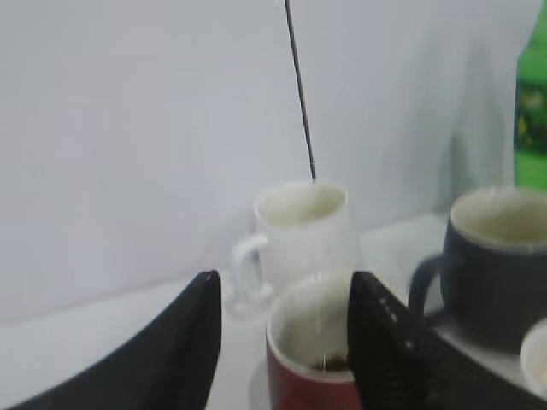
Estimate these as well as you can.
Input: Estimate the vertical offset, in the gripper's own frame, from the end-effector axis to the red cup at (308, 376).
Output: down by 0.075 m
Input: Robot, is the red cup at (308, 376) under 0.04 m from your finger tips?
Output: no
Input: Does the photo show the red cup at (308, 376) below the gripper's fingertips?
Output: yes
